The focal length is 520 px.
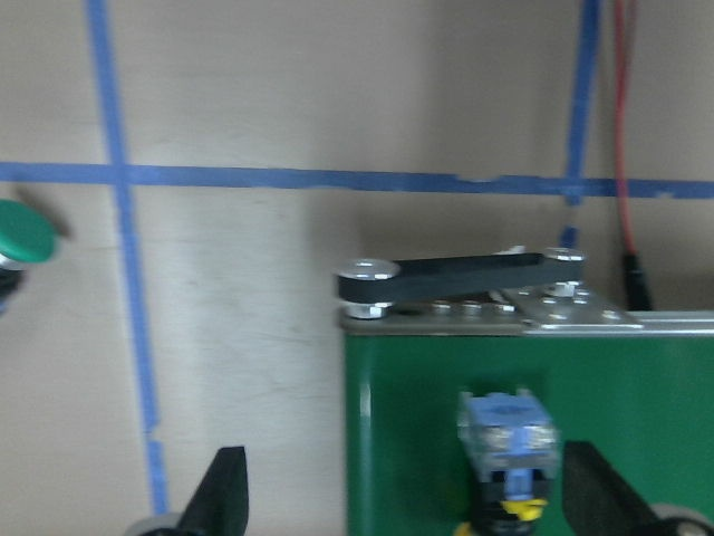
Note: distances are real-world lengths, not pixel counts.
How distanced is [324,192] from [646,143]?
0.177 m

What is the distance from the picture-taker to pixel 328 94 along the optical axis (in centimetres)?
26.9

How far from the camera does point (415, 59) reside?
0.868ft

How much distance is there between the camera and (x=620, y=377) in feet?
0.773

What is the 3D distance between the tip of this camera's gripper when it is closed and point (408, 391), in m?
0.076

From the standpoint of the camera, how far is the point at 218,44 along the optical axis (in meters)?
0.261

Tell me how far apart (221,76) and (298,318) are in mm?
139

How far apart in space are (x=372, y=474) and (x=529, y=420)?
0.079m

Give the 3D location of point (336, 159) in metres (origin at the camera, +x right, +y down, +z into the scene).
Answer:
(-0.014, -0.058, 0.278)

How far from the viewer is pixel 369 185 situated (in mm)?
283

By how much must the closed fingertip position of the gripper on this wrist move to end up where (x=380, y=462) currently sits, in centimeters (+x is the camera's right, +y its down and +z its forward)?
(-0.3, 3.5, 8.5)

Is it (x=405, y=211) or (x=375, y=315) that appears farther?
(x=405, y=211)

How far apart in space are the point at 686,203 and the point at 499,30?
14.4 centimetres

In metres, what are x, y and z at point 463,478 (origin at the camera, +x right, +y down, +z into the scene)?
(0.049, 0.102, 0.248)

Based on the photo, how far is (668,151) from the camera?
281 millimetres

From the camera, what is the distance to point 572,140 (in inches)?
10.94

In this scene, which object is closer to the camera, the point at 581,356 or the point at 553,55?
the point at 581,356

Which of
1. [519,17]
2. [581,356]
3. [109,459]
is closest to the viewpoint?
[581,356]

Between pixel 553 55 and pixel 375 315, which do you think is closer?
pixel 375 315

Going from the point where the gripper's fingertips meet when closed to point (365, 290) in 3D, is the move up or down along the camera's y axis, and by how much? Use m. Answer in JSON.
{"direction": "up", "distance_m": 0.048}

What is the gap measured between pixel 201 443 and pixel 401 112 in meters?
0.236

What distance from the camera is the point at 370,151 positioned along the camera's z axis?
0.277 meters

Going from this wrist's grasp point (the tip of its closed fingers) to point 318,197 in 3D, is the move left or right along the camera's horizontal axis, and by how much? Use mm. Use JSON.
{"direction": "left", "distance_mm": 36}

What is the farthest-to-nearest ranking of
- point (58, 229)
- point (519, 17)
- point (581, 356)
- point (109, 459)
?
point (109, 459)
point (58, 229)
point (519, 17)
point (581, 356)

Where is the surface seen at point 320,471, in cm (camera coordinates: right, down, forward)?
(-2.7, 13.3, 33.5)

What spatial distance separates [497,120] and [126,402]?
0.275 meters

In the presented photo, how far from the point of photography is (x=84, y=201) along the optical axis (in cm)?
28.2
